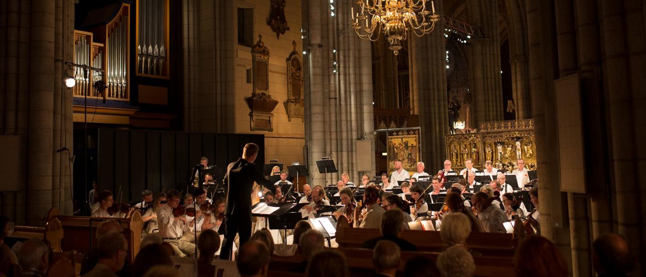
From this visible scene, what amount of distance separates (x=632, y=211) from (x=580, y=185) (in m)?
0.44

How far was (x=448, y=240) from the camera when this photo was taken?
168 inches

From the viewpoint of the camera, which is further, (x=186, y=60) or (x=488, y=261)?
(x=186, y=60)

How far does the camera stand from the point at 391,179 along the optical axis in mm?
14164

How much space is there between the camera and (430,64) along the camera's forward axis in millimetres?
20469

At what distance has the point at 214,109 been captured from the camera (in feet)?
55.3

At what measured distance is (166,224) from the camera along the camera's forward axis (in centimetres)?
766

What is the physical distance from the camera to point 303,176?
1627 centimetres

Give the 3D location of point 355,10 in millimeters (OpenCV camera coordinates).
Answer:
(1010, -3904, 16984)

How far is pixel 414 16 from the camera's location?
43.0ft

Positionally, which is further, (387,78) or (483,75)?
(387,78)

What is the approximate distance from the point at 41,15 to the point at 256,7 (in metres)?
9.95

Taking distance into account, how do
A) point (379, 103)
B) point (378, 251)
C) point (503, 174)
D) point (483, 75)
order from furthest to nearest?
point (379, 103), point (483, 75), point (503, 174), point (378, 251)

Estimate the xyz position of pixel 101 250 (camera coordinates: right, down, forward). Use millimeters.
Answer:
(-1459, 738, 3660)

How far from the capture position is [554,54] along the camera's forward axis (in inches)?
203

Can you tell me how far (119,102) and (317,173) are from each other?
224 inches

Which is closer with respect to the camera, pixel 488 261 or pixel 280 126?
pixel 488 261

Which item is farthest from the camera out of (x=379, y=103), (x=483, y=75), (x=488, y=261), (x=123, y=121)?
(x=379, y=103)

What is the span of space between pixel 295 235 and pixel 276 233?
5.75 metres

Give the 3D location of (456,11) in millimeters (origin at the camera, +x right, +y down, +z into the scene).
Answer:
(7803, -7424, 32531)

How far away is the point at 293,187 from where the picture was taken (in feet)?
41.3

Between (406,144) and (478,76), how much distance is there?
10037 millimetres

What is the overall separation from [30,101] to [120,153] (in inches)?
206
